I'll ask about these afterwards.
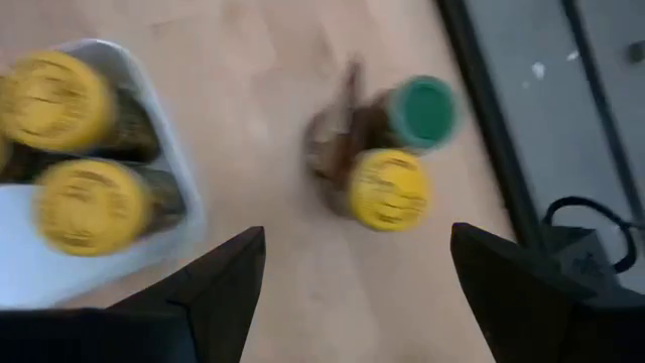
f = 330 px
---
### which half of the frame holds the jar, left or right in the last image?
left

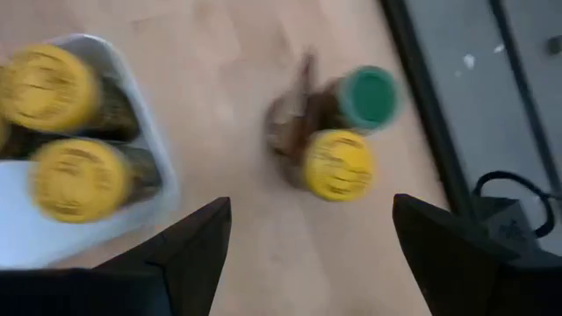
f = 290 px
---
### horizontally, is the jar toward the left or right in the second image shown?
left

